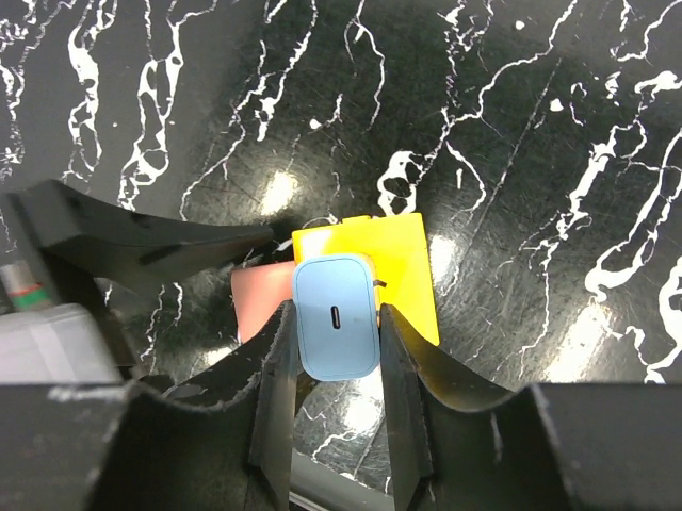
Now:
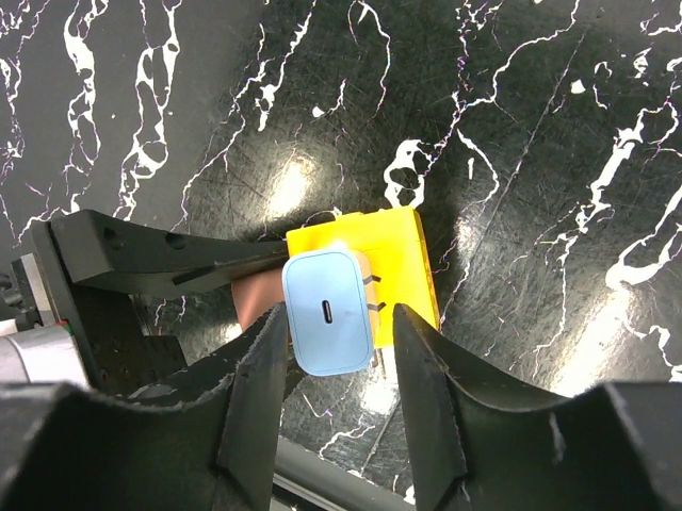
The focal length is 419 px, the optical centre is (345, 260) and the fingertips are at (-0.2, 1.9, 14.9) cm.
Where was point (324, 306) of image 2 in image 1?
[333, 311]
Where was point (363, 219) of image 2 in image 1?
[370, 224]
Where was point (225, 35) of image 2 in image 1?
[228, 51]
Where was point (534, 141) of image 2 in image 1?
[517, 153]
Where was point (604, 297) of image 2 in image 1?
[584, 300]
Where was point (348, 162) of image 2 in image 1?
[344, 171]
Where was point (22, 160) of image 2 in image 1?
[21, 166]
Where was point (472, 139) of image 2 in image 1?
[460, 152]
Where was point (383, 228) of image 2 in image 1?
[389, 234]
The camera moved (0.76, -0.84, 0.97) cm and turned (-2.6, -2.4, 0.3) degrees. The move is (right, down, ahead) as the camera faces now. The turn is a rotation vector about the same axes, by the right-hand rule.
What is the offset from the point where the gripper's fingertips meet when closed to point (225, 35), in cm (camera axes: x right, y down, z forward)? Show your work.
Same point in image 1: (228, 51)
Lens distortion: small
Corrected for the turn = (228, 51) rotated by (2.6, 2.4, -0.3) degrees = (243, 30)
Parallax in x = 243 - 225 = 18 px
Pixels from centre = 243 - 345 = -102 px
Depth = (focal length * move right - pixels from centre * move ahead) / parallax = (419 * 0.76 - (-102) * 0.97) / 18 = (318.44 - (-98.94)) / 18 = 417.38 / 18 = 23.2 cm
Right of the camera ~ -6.7 cm
Down from the camera ~ -12.6 cm
From the fingertips = (right, down, depth) - fingertips = (-6.7, -12.6, 23.2) - (-0.2, 1.9, 14.9) = (-6.5, -14.5, 8.3) cm
Between the fingers? no
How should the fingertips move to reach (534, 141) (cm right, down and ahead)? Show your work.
Same point in image 1: (517, 153)
Lens distortion: small, but there's too little parallax to triangulate reliably
Depth by eye ~ 21.8 cm
Right of the camera = (x - centre x) * depth / focal length = (534 - 345) * 21.8 / 419 = 9.8 cm
Down from the camera = (y - centre y) * depth / focal length = (141 - 260) * 21.8 / 419 = -6.2 cm
From the fingertips = (right, down, depth) - fingertips = (9.8, -6.2, 21.8) - (-0.2, 1.9, 14.9) = (10.0, -8.1, 6.9) cm
Between the fingers? no
